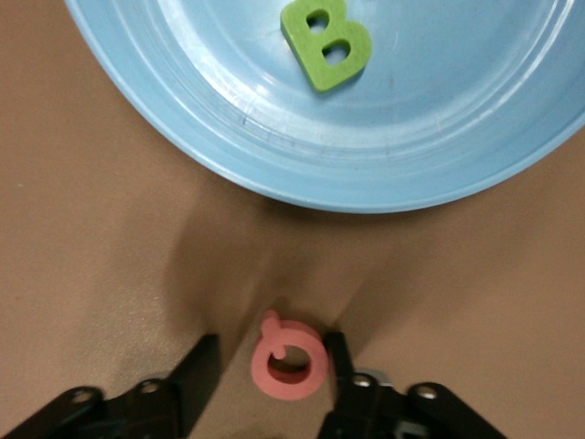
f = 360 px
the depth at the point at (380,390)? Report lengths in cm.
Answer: Estimated at 11.1 centimetres.
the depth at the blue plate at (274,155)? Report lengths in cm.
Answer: Estimated at 12.8 centimetres.
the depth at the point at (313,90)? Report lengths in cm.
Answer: Estimated at 13.2 centimetres.
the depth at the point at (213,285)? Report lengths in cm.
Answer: Estimated at 14.9 centimetres.
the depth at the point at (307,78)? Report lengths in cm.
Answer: Estimated at 12.8 centimetres.
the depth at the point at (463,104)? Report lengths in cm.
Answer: Estimated at 13.2 centimetres.
